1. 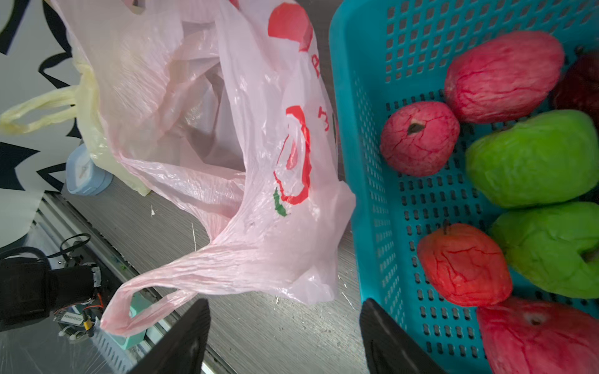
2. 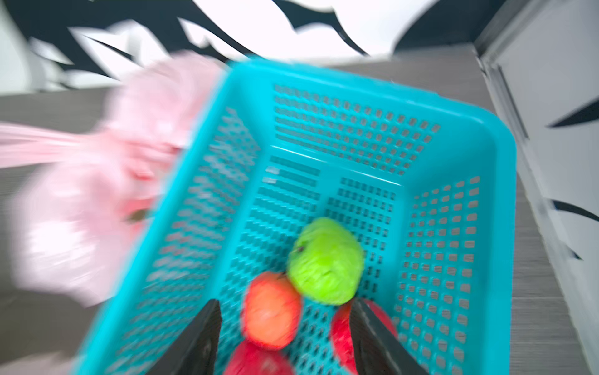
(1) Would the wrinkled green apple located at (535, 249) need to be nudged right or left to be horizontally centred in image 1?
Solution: left
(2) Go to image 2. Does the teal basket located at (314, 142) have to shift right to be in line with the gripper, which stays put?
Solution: no
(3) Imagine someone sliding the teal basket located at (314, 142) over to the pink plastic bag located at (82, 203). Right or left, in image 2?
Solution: left
